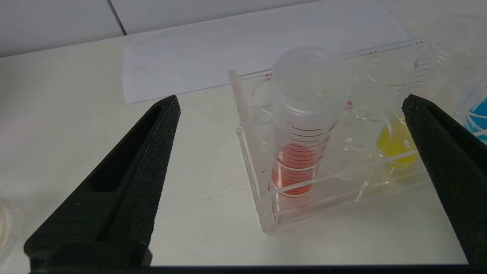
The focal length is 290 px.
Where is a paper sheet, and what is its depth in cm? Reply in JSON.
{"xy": [179, 60], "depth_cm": 29.5}
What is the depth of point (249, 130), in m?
0.241
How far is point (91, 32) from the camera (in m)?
0.323
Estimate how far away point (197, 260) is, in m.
0.182
